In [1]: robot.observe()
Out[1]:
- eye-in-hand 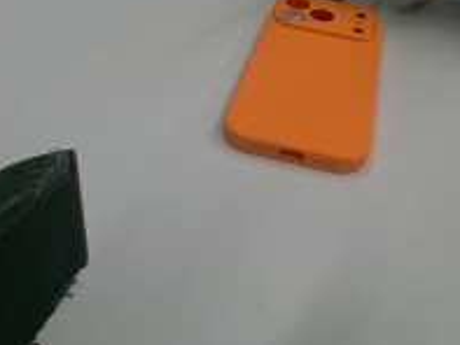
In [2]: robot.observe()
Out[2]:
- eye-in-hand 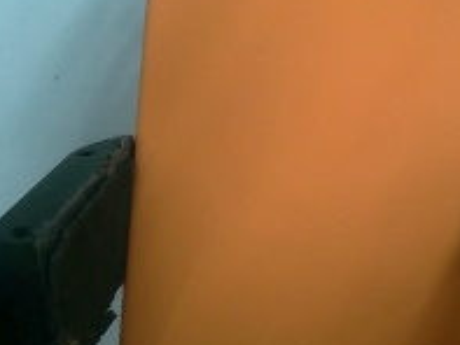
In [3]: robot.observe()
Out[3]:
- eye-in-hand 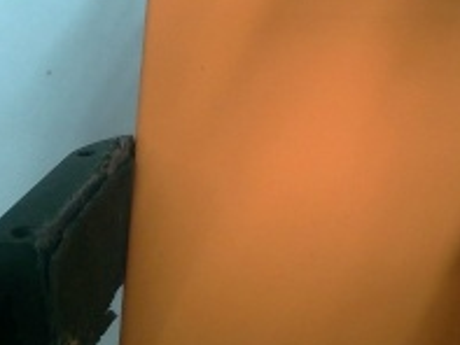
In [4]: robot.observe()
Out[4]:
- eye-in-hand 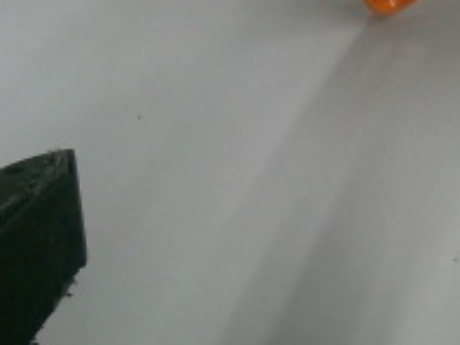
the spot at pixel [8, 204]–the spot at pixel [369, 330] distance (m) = 0.125
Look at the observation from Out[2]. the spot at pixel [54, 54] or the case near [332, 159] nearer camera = case near [332, 159]
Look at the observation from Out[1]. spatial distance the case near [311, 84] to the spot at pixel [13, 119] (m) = 0.154
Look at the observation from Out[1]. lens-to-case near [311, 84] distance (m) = 0.275
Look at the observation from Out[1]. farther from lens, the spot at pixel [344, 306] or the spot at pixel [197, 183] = spot at pixel [197, 183]
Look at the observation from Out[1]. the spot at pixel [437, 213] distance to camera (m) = 0.235
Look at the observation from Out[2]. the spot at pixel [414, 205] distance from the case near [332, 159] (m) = 0.015
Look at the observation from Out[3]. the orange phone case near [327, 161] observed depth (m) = 0.083
